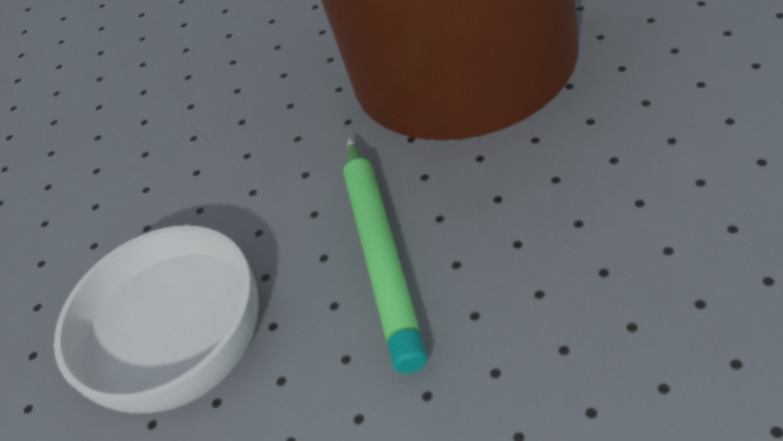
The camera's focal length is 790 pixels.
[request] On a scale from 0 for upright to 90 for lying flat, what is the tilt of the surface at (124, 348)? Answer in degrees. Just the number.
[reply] 90
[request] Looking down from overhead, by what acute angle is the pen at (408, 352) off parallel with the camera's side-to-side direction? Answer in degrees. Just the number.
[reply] 77
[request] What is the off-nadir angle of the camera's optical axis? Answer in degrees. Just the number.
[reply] 42
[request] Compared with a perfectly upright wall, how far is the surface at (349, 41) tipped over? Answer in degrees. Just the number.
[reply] 1
